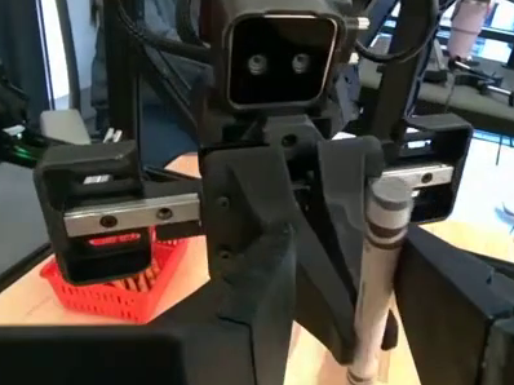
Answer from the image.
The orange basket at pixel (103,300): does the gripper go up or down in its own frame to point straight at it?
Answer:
Down
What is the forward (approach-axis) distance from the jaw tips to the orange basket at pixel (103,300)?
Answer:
24.9 centimeters
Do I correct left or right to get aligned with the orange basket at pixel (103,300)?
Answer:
Left
